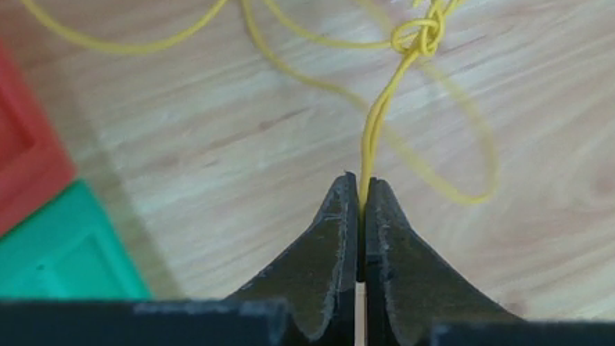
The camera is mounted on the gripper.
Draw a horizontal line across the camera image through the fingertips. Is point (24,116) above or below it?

above

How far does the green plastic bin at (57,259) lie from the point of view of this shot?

0.176 m

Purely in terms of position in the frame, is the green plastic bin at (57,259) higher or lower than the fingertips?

lower

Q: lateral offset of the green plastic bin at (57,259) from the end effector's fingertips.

0.090 m left

